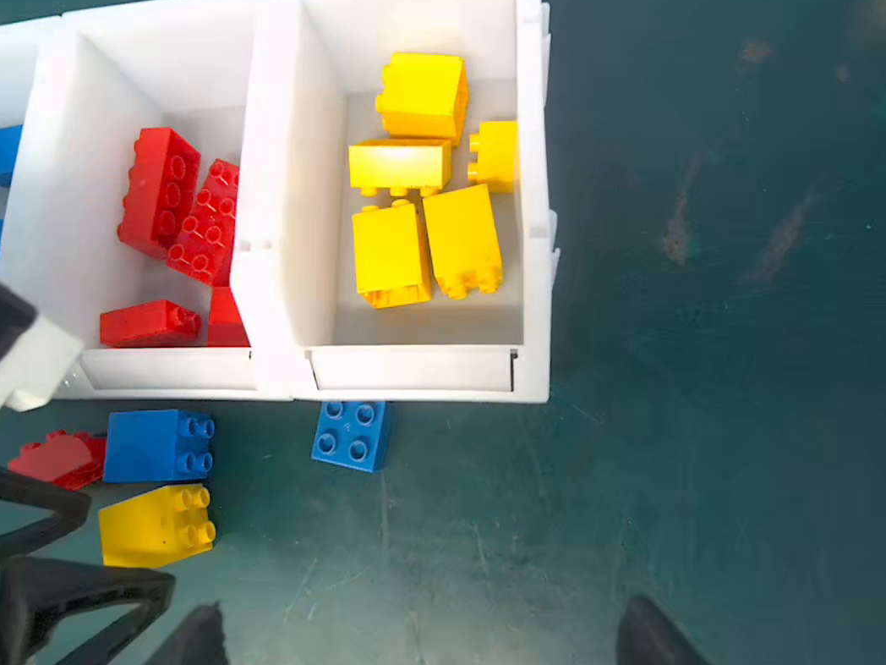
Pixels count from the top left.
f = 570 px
**Question:** Which way, right or left, would I slide the gripper in a photo edit to move it away from the yellow lego at (156,527)?
**Answer:** Right

**Question:** If this photo were flipped vertically, top to bottom, would the yellow lego at (156,527) be on the right or left side of the flat blue lego at (351,434)?
**Answer:** Left

**Question:** Where should a robot be, left or right of the red lego at (59,455), to pull it away from the side edge of the picture it's nearest?
**Answer:** Right

**Question:** Suppose the picture were reflected as in a mirror. Where would the gripper sit relative to the red lego at (59,455), left or right?
**Answer:** Left

